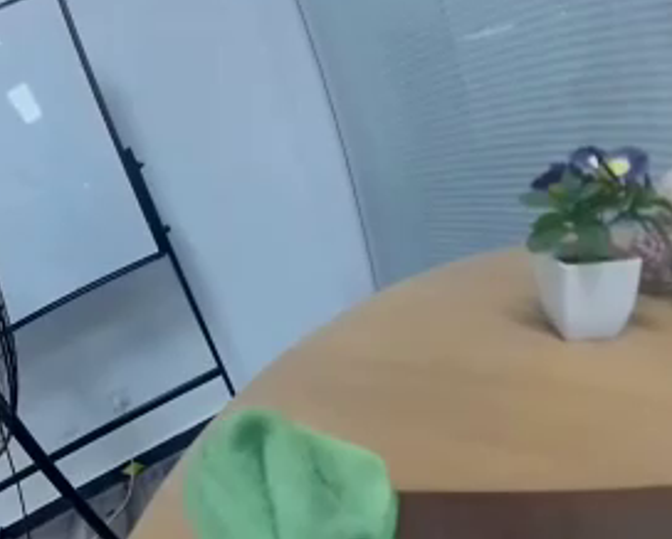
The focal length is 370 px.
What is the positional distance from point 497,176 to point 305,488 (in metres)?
0.96

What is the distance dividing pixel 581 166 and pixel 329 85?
1214mm

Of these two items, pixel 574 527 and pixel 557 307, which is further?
pixel 557 307

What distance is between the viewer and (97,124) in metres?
0.97

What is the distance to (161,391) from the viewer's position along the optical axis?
1319 millimetres

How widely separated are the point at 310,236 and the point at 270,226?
0.552ft

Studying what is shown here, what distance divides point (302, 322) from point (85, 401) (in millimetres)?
956

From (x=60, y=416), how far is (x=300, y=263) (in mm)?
1145

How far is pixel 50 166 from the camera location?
920mm

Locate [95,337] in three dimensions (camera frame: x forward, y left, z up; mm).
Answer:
(1188, 875, -200)

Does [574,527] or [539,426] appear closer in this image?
[574,527]

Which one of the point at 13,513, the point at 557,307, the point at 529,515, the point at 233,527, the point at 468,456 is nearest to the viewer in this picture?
the point at 233,527

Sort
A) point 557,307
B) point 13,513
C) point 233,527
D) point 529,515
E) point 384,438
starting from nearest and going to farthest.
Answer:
point 233,527, point 529,515, point 384,438, point 557,307, point 13,513

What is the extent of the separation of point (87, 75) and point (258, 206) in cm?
71.5

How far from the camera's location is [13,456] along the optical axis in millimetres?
998

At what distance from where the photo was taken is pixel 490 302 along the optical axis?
395 millimetres

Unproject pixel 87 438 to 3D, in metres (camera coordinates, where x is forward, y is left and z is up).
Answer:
(1.021, 0.864, -0.537)

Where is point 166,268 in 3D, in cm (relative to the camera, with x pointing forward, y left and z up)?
(129.6, 60.3, 2.9)

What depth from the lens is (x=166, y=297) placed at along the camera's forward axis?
130.7 centimetres

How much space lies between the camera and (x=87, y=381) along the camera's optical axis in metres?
1.18

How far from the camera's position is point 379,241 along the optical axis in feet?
4.65

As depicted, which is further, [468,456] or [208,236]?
[208,236]

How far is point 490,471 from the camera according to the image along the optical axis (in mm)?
184
